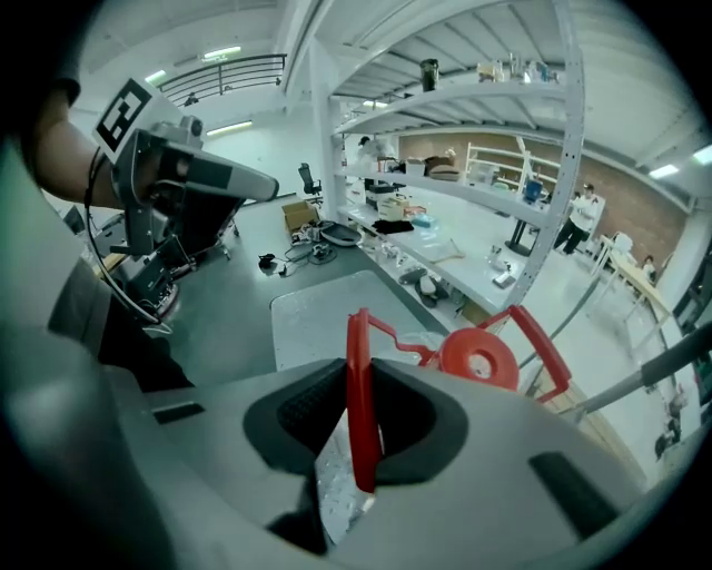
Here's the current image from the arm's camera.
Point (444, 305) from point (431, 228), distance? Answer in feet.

2.0ft

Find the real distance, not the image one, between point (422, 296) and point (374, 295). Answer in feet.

1.8ft

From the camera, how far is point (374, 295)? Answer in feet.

2.9ft

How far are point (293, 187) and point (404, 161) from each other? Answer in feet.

16.9ft

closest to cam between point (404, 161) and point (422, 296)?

Point (404, 161)

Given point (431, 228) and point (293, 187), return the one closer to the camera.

Point (431, 228)

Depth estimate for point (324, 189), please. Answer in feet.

6.2ft

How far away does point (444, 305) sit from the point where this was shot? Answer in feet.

3.9ft

